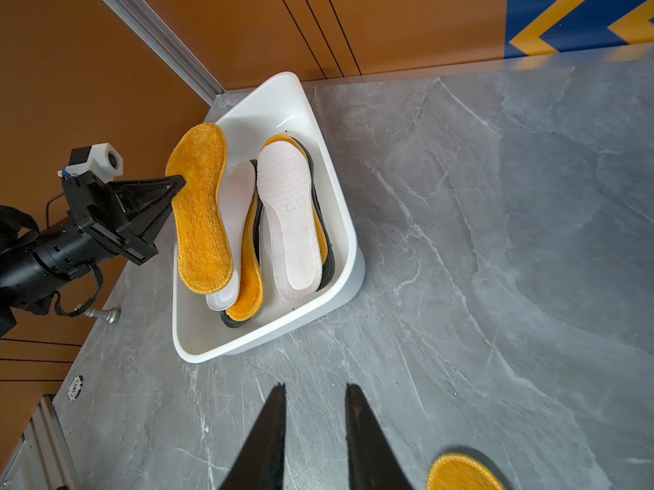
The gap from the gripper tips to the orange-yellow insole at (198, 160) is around 33.8 centimeters.
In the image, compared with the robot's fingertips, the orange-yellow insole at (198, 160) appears higher.
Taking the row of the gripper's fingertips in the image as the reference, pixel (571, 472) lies below it.
